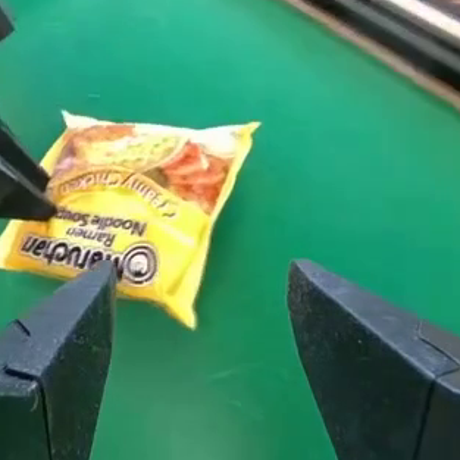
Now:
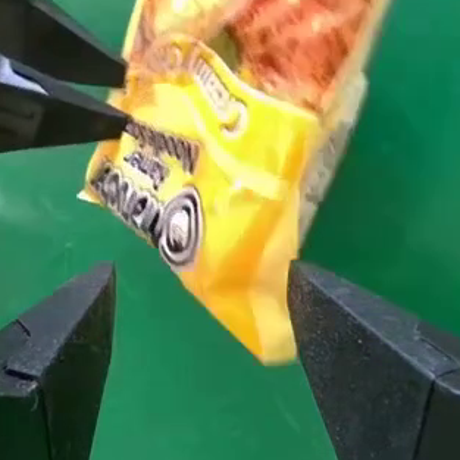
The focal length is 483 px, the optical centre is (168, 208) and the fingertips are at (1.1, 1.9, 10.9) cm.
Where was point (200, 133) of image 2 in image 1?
[146, 216]
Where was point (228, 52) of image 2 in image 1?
[159, 180]
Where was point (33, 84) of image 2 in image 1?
[11, 173]
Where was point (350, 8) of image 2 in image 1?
[220, 175]
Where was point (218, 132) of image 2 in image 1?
[161, 217]
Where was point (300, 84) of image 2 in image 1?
[204, 202]
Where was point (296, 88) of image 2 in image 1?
[202, 203]
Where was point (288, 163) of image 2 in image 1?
[199, 236]
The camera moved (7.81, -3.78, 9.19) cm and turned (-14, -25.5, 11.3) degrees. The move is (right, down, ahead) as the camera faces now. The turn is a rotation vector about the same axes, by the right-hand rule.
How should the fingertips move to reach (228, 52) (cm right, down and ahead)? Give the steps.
In image 1: (159, 180)
Lens distortion: small
Without the rotation = (159, 180) rotated by (14, 25.5, -11.3) degrees = (373, 26)
Parallax in x = 373 - 228 = 145 px
Pixels from centre = 373 - 168 = 205 px
Depth = (focal length * move right - pixels from centre * move ahead) / parallax = (483 * 7.81 - 205 * 9.19) / 145 = (3772.23 - 1883.95) / 145 = 1888.28 / 145 = 13.0 cm
Right of the camera = (x - centre x) * depth / focal length = (228 - 168) * 13.0 / 483 = 1.6 cm
Down from the camera = (y - centre y) * depth / focal length = (52 - 208) * 13.0 / 483 = -4.2 cm
From the fingertips = (right, down, depth) - fingertips = (1.6, -4.2, 13.0) - (1.1, 1.9, 10.9) = (0.5, -6.1, 2.1) cm
Is that point where the fingertips would close? no
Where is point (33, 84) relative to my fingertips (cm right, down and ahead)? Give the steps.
In image 1: (11, 173)
Lens distortion: small
Without the rotation = (11, 173) rotated by (14, 25.5, -11.3) degrees = (214, 64)
Parallax in x = 214 - 33 = 181 px
Pixels from centre = 214 - 168 = 46 px
Depth = (focal length * move right - pixels from centre * move ahead) / parallax = (483 * 7.81 - 46 * 9.19) / 181 = (3772.23 - 422.74) / 181 = 3349.49 / 181 = 18.5 cm
Right of the camera = (x - centre x) * depth / focal length = (33 - 168) * 18.5 / 483 = -5.2 cm
Down from the camera = (y - centre y) * depth / focal length = (84 - 208) * 18.5 / 483 = -4.7 cm
From the fingertips = (right, down, depth) - fingertips = (-5.2, -4.7, 18.5) - (1.1, 1.9, 10.9) = (-6.3, -6.6, 7.6) cm
Is that point where the fingertips would close? no
